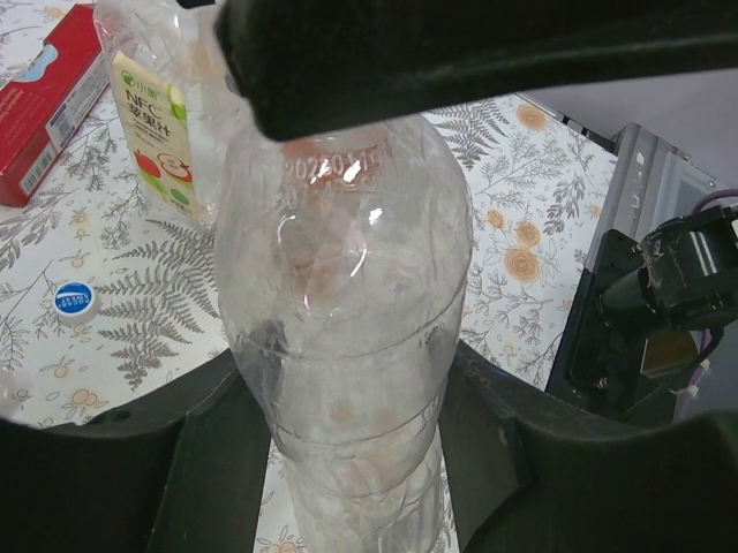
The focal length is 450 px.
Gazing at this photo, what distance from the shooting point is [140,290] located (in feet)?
1.192

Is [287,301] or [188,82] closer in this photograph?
[287,301]

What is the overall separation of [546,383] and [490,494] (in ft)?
1.218

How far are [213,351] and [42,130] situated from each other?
0.732ft

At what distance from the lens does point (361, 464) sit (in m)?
0.100

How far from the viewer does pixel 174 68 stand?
0.806 ft

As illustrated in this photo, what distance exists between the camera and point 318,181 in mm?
73

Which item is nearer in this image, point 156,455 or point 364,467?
point 156,455

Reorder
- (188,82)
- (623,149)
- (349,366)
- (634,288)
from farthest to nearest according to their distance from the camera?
(623,149) > (634,288) > (188,82) > (349,366)

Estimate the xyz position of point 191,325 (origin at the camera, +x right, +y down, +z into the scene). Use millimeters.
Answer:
(-135, 36, 362)

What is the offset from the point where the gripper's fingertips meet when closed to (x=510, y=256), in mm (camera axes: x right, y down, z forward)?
(156, -43, 317)

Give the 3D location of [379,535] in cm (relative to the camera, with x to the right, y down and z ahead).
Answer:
(0.6, 7.6, 13.3)

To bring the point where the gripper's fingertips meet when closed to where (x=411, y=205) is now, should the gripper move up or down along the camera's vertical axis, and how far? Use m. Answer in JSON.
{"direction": "up", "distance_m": 0.031}

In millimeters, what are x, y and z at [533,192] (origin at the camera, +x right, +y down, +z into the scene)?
(197, -99, 511)

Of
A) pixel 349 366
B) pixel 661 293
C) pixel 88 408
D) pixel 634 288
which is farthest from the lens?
pixel 634 288

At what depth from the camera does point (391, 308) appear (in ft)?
0.259

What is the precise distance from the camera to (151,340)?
35.0 centimetres

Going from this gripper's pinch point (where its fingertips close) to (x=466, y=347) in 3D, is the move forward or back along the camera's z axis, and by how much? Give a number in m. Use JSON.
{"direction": "back", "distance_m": 0.030}

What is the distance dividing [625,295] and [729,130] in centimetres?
31.6

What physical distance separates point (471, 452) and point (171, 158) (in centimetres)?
28.4

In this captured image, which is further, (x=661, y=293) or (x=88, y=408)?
(x=661, y=293)

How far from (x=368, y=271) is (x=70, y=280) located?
1.182 feet

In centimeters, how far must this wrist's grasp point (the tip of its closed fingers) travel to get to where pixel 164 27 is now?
20.1

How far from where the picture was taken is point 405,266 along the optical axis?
7.9cm

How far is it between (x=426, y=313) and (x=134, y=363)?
0.320 meters

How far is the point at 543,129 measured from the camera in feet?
1.836

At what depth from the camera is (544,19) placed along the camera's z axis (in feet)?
0.140
